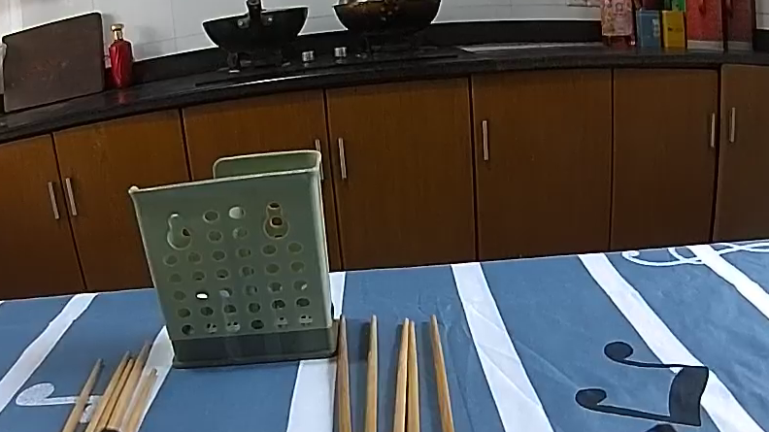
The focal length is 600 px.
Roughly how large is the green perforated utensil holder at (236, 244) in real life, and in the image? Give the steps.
True size ≈ 15.7 cm
Edge pixels: (223, 159), (239, 362)
Size in the image = √((239 - 223)² + (362 - 159)²) = 204 px
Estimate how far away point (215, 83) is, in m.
1.518
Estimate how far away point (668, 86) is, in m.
1.557
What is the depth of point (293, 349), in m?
0.443
